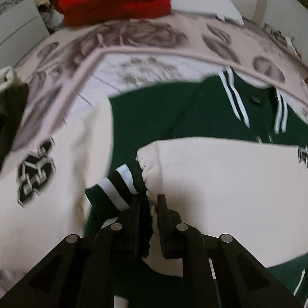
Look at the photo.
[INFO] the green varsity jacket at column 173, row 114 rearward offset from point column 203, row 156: 2.3 cm
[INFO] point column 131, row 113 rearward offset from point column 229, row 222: 5.3 cm
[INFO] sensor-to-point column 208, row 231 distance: 11.0 cm
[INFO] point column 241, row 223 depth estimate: 10.6 cm
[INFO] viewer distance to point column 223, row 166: 12.6 cm
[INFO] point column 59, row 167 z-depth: 14.6 cm
